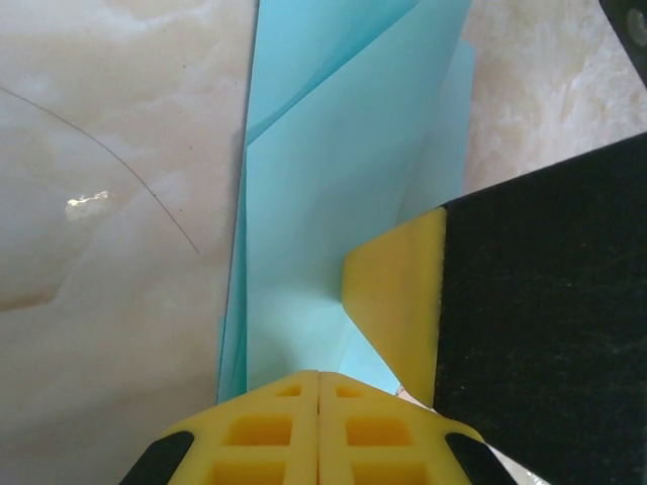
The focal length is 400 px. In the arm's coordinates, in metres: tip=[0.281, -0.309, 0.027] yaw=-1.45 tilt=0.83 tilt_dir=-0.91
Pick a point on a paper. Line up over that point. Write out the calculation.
Paper: at (324, 202)
Spot straight below the gripper: (287, 375)
Gap right in the picture: about 0.012 m
Gap up in the picture: about 0.045 m
Picture right, in the arm's axes = (cos(yaw), sin(yaw)) = (cos(-1.45), sin(-1.45)) = (0.121, -0.993)
Picture up, in the arm's axes = (-sin(yaw), cos(yaw)) = (0.993, 0.121)
Move = gap right * picture right + gap up * picture up = 0.012 * (0.121, -0.993) + 0.045 * (0.993, 0.121) = (0.046, -0.006) m
Goal = tip + move = (0.281, -0.309) + (0.046, -0.006) = (0.327, -0.315) m
Distance to move = sqrt(0.046^2 + (-0.006)^2) = 0.046 m
Lined up to begin with (within 0.02 m)? 0.046 >= 0.02, so no
